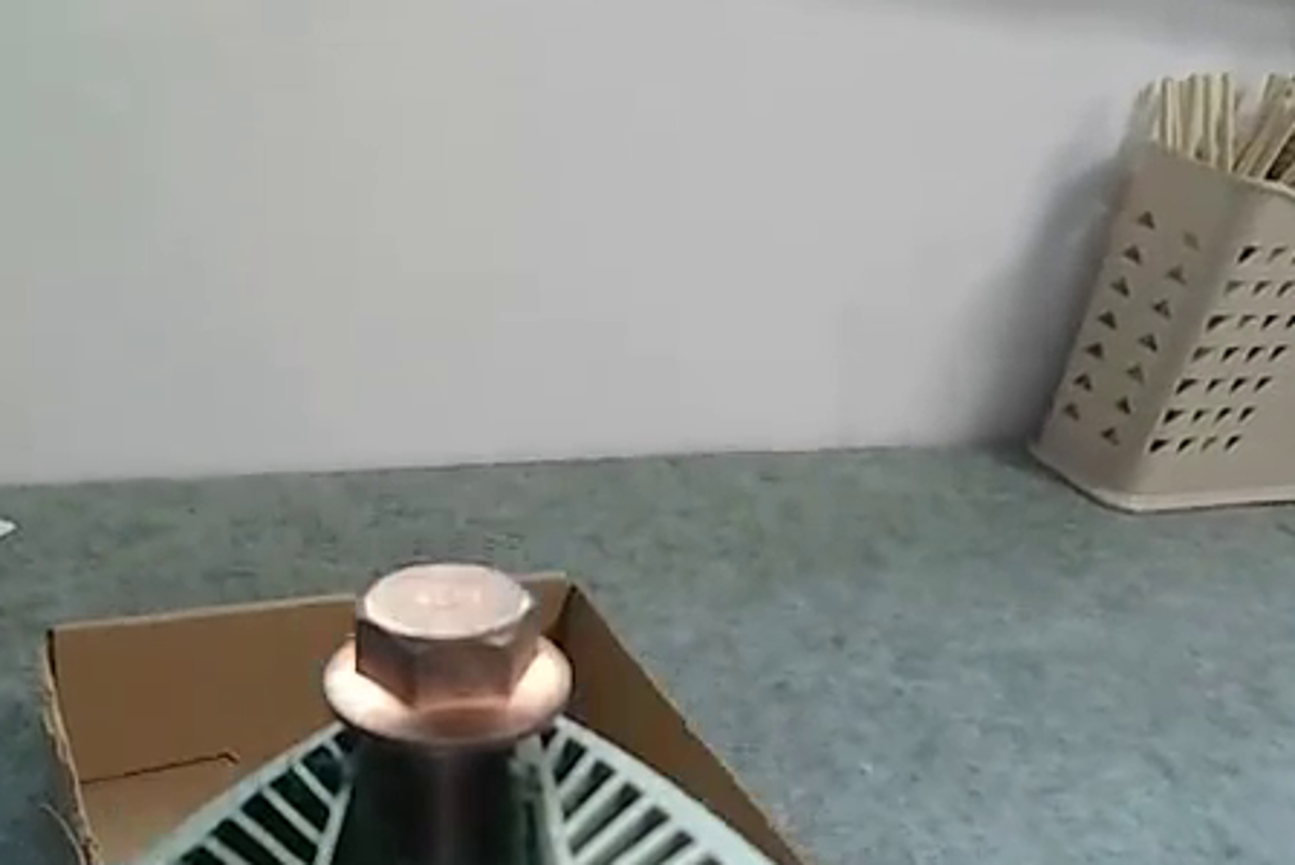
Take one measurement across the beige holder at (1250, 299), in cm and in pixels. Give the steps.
Physical size ~ 15.4 cm
Edges: (1173, 509), (1284, 192)
Apparent size = sqrt((1284 - 1173)**2 + (509 - 192)**2) = 336 px
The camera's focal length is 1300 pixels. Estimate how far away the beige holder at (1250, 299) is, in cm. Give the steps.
Depth = focal length * physical size / apparent size = 1300 * 15.4 / 336 = 59.6 cm
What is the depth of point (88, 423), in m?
0.487
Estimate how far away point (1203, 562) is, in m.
0.592
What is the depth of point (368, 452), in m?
0.539
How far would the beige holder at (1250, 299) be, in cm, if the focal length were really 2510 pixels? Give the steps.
Depth = focal length * physical size / apparent size = 2510 * 15.4 / 336 = 115.0 cm
